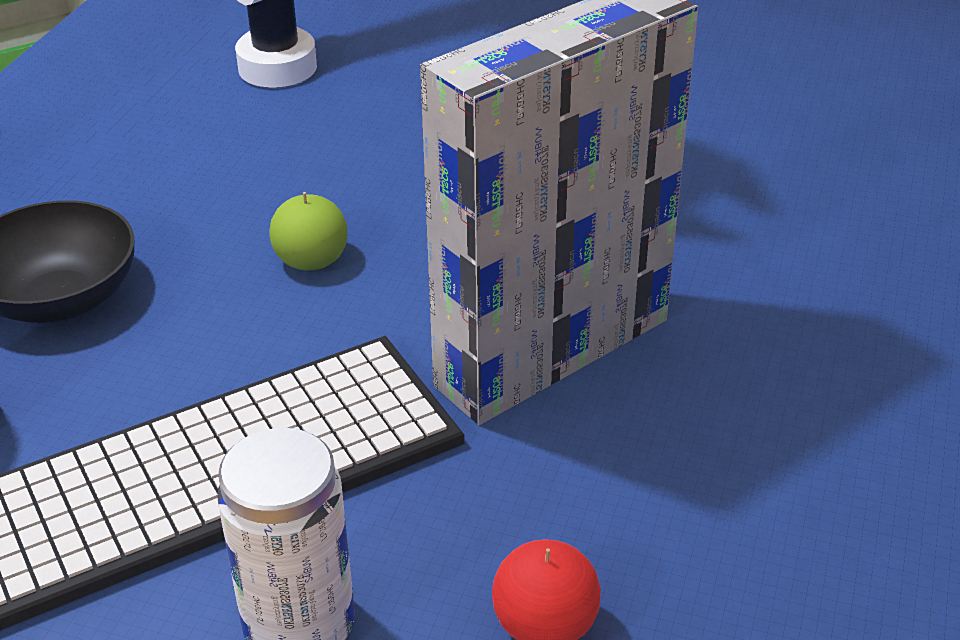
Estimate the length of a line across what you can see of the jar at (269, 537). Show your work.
Real size ≈ 7.1 cm
Endpoints: (225, 542), (345, 530)
Size in the image = √((345 − 225)² + (542 − 530)²) = 121 px
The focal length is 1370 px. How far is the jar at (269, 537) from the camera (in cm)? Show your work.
Distance from the camera = focal length × real size / size in the image = 1370 × 7.1 / 121 = 80.4 cm
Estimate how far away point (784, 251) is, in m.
1.192
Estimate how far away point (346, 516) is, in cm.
95.7
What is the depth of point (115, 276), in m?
1.102
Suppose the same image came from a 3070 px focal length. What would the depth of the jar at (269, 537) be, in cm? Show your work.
Distance from the camera = focal length × real size / size in the image = 3070 × 7.1 / 121 = 180.1 cm
